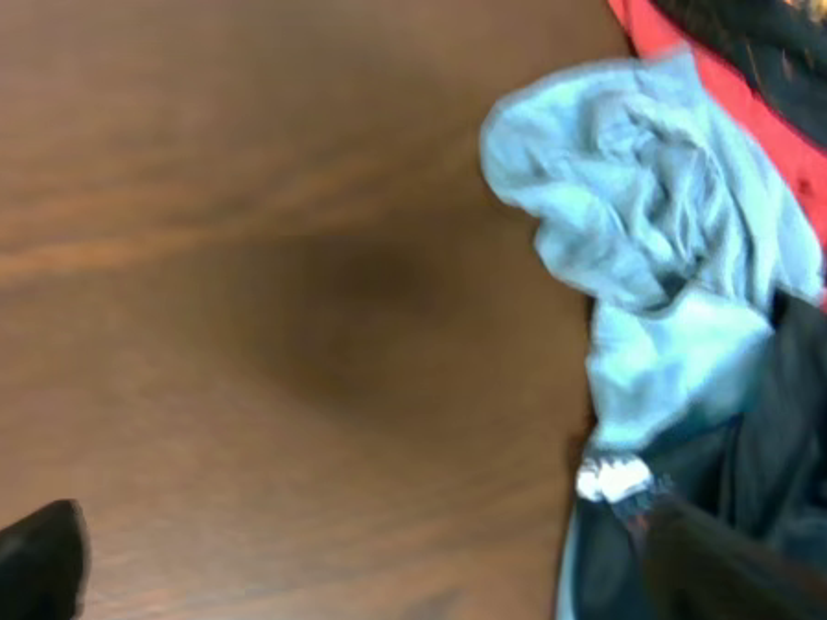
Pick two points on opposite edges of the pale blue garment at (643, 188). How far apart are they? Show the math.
True span ≈ 18.3 cm
Endpoints: (595, 65), (731, 414)
Apparent span = √((731 − 595)² + (414 − 65)²) = 375 px
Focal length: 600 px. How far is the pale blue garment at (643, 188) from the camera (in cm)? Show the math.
Distance = focal length × true span ÷ apparent span = 600 × 18.3 ÷ 375 = 29.3 cm
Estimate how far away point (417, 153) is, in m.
0.319
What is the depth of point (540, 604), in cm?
25.8
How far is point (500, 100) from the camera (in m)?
0.333
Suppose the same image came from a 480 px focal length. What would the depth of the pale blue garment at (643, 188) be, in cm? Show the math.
Distance = focal length × true span ÷ apparent span = 480 × 18.3 ÷ 375 = 23.4 cm
